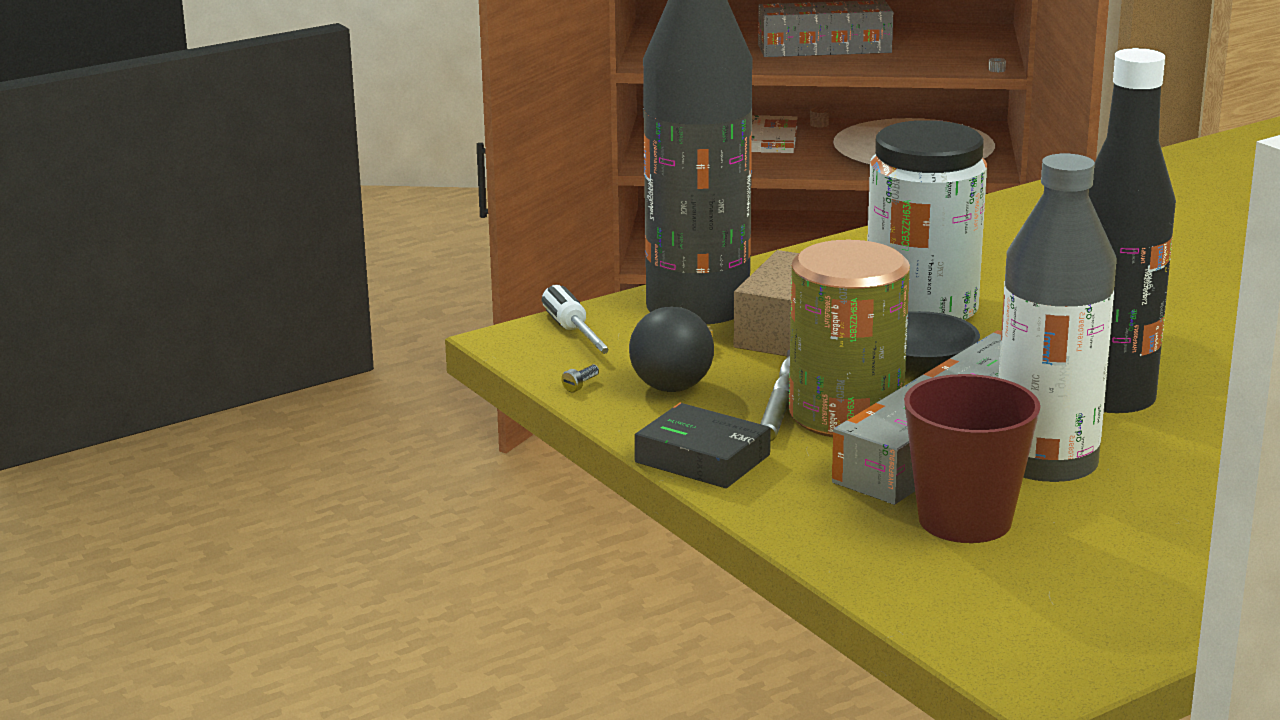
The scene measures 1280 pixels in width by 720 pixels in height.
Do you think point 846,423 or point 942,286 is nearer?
point 846,423

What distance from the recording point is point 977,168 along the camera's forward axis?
57.23 inches

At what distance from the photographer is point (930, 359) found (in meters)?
1.400

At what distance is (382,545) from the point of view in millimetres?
2967

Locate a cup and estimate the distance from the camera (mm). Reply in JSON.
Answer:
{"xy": [969, 462], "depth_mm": 1180}

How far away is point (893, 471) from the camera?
49.02 inches

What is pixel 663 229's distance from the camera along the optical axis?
1483 mm

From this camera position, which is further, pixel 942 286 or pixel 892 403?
pixel 942 286

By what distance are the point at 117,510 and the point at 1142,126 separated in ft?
6.909

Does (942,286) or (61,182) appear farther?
(61,182)

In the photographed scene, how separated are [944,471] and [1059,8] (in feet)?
6.442

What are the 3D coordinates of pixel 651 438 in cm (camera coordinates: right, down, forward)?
(0.7, 4.8, 129.4)

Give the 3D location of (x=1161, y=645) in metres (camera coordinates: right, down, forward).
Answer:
(0.276, 0.151, 1.109)

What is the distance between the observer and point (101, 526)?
3.028 metres

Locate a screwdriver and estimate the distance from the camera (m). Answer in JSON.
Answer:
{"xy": [569, 313], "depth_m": 1.486}

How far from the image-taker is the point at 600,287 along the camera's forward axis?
3360 millimetres

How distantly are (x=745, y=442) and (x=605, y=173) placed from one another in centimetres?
204.7

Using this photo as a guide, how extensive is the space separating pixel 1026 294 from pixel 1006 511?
13.1 cm

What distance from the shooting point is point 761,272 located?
147.6cm
